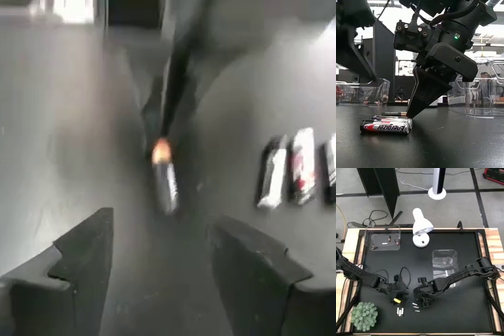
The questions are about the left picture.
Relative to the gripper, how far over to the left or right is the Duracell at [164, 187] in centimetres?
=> Right by 0.9cm
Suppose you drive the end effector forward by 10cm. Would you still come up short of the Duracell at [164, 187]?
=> No
